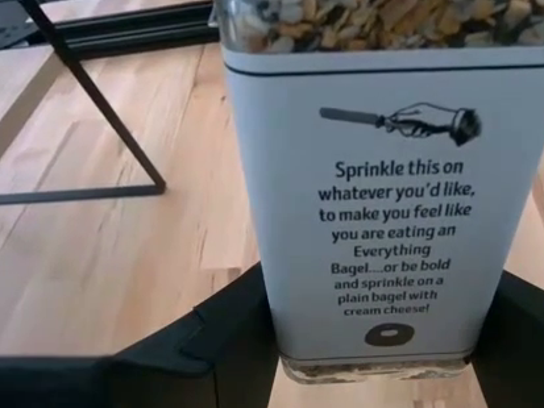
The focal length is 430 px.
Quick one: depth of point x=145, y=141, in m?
about 0.452 m
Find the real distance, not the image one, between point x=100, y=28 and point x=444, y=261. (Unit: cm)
about 63.8 cm
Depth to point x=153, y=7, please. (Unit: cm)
about 63.5 cm
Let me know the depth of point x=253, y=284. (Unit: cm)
about 8.6 cm
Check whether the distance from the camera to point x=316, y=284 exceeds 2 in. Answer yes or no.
yes
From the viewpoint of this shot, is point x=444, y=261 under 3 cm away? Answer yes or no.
no
